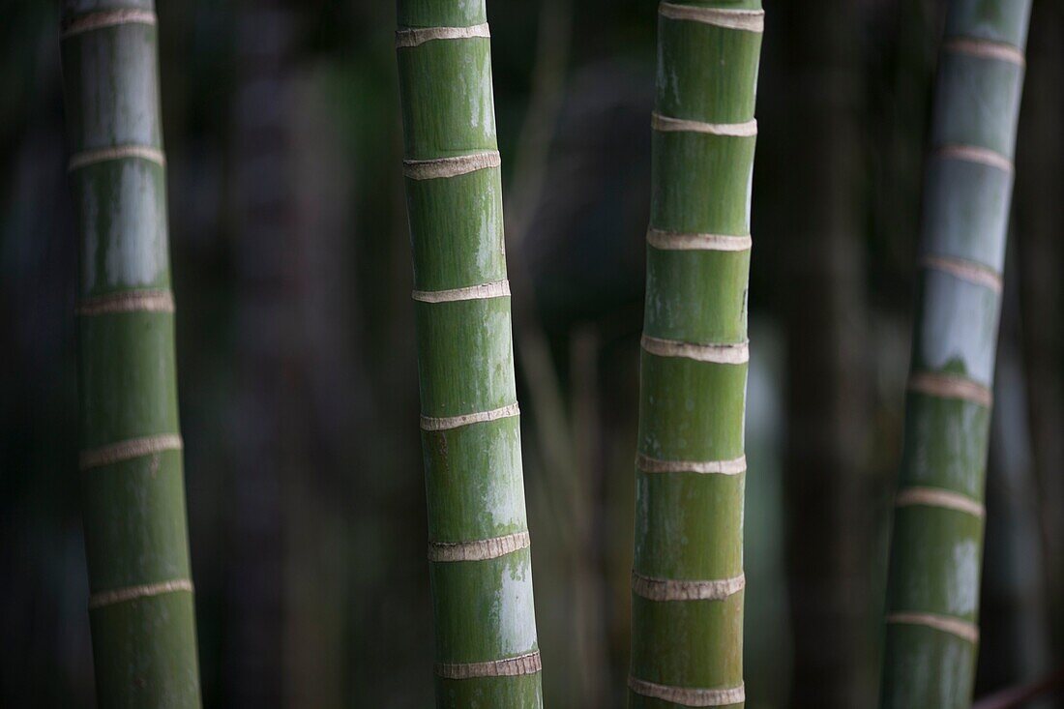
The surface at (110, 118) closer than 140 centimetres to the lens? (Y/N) Y.
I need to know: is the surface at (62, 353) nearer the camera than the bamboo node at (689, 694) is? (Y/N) N.
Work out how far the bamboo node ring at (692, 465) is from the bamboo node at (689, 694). About 146 millimetres.
